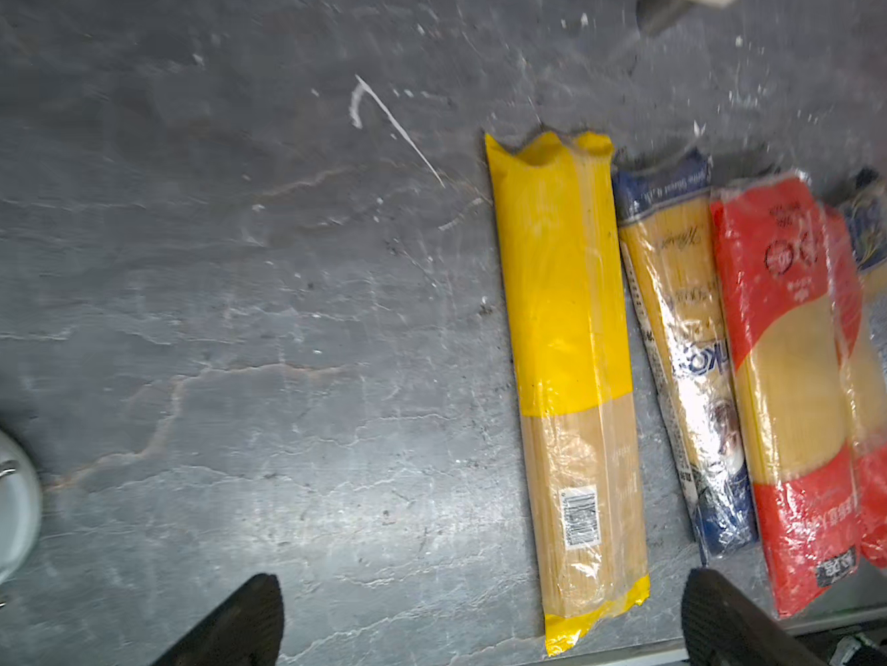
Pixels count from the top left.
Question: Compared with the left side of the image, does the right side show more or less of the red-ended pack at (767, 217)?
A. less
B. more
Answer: B. more

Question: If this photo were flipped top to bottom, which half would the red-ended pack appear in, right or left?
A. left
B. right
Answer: B. right

